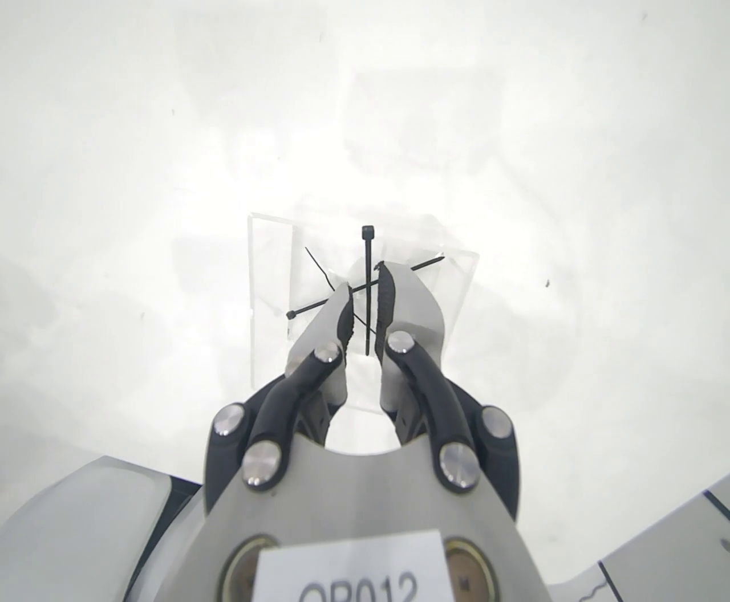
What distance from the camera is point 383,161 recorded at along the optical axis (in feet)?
0.41

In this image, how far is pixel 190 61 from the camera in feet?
0.38

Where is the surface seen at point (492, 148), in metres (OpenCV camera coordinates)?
(0.052, -0.063, 0.120)

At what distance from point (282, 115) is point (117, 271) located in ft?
0.49

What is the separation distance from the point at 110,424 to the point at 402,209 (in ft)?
1.04

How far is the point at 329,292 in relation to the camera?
157 millimetres

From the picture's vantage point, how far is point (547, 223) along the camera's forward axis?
0.13 meters

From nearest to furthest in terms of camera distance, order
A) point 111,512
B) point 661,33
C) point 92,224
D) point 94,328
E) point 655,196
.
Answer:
point 661,33 → point 655,196 → point 92,224 → point 94,328 → point 111,512

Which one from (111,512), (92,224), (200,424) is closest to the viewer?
(92,224)

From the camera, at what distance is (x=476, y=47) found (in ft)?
0.35

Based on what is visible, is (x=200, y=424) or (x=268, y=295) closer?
(x=268, y=295)

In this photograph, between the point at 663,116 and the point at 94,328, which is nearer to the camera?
the point at 663,116

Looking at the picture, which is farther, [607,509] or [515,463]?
[607,509]

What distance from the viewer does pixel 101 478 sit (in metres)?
0.37

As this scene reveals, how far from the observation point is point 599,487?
0.20 meters

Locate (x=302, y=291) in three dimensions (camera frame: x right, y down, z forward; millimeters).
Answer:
(-50, 6, 159)

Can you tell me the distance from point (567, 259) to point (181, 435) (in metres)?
0.33

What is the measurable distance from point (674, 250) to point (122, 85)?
28.5cm

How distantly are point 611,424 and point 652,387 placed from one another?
3.7 cm

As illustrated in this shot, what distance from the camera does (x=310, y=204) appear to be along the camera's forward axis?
138 millimetres

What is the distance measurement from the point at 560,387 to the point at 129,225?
28.9cm

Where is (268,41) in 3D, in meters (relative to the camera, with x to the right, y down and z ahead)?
(-0.049, -0.104, 0.110)

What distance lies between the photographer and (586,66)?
0.10m
